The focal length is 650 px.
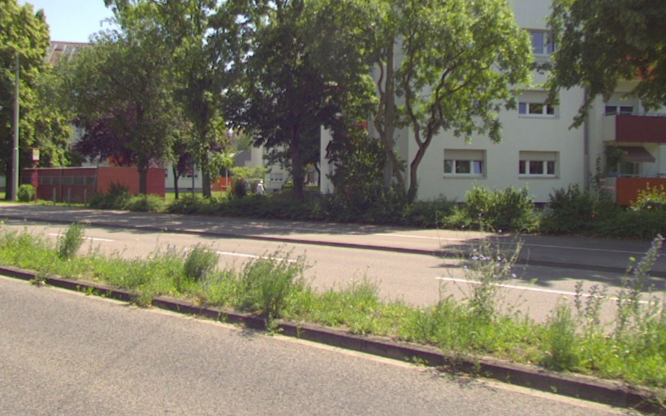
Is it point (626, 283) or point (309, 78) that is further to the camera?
point (309, 78)

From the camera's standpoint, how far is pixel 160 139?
33.2 meters

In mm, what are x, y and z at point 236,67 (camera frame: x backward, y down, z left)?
(-22958, -4942, 3488)

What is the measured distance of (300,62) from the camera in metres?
23.0

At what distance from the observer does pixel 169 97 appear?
30.9 m

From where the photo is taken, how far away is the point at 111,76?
31.5 metres

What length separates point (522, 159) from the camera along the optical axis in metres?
29.7

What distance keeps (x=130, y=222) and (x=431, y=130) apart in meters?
11.4

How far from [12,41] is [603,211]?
40.3 meters

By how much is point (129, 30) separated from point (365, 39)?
13.0 meters

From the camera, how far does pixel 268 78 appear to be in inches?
864

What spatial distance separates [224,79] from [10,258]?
18772 mm

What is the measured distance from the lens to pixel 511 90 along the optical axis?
76.5ft

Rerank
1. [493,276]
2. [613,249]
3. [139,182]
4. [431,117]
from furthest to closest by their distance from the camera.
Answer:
[139,182] → [431,117] → [613,249] → [493,276]

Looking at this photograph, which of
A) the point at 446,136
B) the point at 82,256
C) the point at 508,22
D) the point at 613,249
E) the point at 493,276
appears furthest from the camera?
the point at 446,136

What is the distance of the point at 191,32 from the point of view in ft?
85.3

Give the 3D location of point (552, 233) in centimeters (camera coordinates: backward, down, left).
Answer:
(-1744, 61, -569)

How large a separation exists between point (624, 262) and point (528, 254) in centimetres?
179

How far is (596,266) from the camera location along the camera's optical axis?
11982 mm

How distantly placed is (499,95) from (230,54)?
9932 mm

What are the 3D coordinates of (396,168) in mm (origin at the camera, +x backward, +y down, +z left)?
(-23465, -1411, -2256)

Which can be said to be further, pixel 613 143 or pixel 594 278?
pixel 613 143

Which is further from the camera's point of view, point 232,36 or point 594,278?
point 232,36
